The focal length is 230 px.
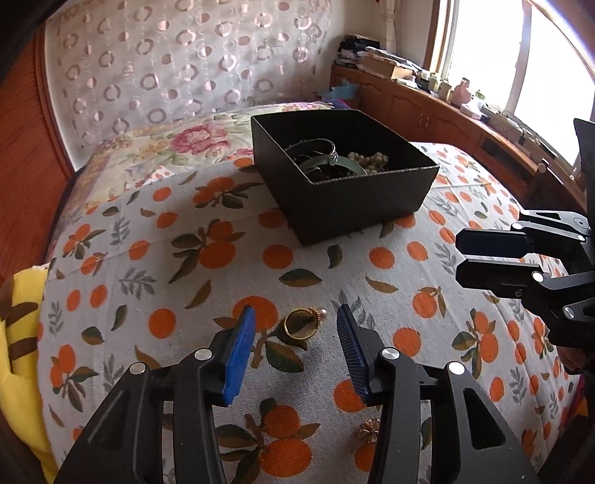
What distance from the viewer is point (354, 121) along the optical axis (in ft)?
0.736

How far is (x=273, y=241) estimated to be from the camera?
0.557 feet

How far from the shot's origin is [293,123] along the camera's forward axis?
208mm

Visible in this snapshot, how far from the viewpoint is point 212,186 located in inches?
8.14

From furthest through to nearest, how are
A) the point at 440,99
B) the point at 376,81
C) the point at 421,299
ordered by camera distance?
the point at 376,81, the point at 440,99, the point at 421,299

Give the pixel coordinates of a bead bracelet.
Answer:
[369,160]

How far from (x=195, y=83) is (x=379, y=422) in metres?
2.068

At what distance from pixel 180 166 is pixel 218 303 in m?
0.761

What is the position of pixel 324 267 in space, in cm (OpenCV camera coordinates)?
(1.9, 1.0, 15.9)

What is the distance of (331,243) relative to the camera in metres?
0.172

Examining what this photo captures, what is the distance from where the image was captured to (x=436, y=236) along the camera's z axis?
186 millimetres

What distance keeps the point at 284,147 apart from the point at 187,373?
221mm

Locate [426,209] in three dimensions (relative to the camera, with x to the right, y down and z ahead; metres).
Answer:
(0.134, -0.046, 0.208)

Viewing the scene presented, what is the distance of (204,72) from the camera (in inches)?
49.88

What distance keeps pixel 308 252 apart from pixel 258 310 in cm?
5.6

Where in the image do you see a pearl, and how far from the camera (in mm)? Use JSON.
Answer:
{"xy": [302, 323], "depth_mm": 134}

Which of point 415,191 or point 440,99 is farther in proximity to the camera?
point 440,99

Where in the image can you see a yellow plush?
(20, 357)

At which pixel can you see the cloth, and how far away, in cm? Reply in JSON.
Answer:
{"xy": [185, 260], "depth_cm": 15.4}

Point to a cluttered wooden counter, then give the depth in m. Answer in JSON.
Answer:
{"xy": [446, 108], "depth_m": 0.936}

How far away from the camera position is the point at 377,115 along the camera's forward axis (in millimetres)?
1471

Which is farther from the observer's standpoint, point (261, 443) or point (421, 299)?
point (421, 299)

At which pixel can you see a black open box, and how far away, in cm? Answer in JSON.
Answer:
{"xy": [356, 197], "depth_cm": 14.4}
